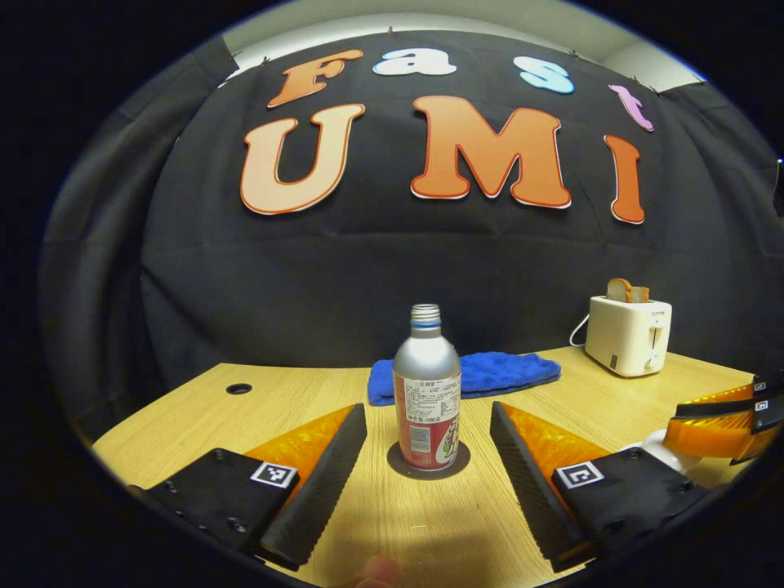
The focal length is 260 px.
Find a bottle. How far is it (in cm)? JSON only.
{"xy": [425, 368], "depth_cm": 19.3}
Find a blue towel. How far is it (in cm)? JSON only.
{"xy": [498, 372], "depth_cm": 42.4}
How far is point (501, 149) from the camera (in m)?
0.46
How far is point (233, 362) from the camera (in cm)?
50.2
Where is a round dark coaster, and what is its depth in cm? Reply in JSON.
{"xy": [396, 462], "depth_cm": 22.2}
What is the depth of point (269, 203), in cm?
45.4
